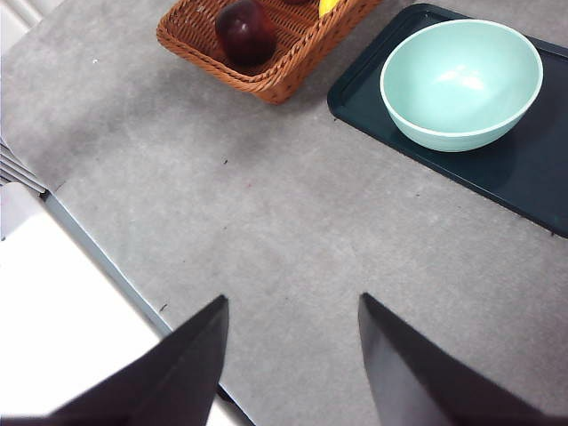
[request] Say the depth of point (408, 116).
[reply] Approximately 362 millimeters.
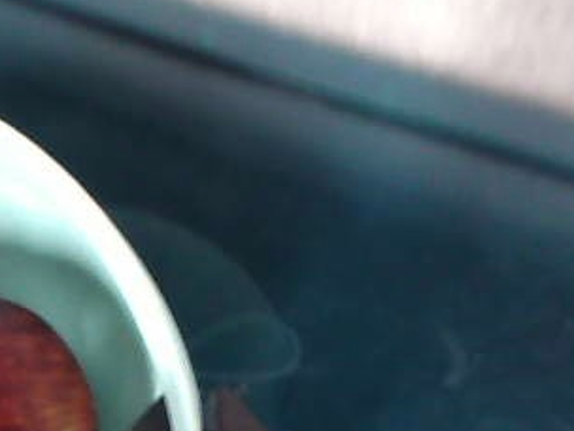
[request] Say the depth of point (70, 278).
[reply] Approximately 143 millimeters.
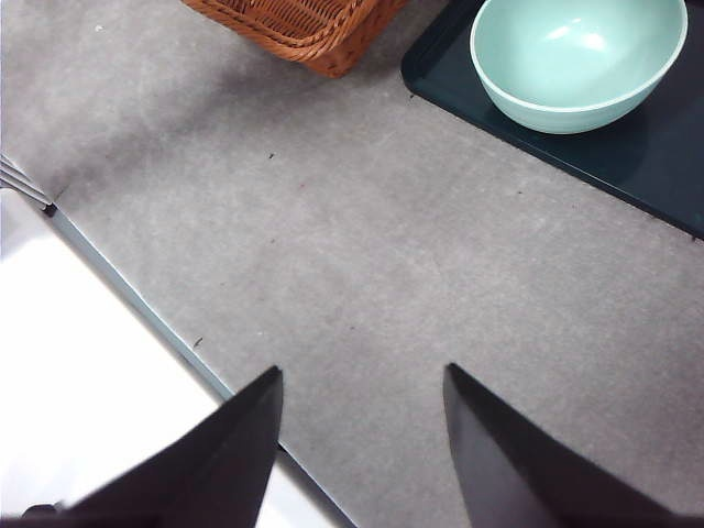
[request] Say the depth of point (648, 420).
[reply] Approximately 265 millimeters.
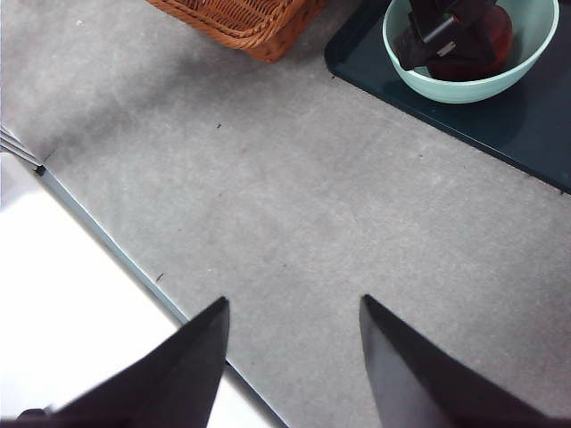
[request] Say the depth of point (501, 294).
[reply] Approximately 278 millimeters.
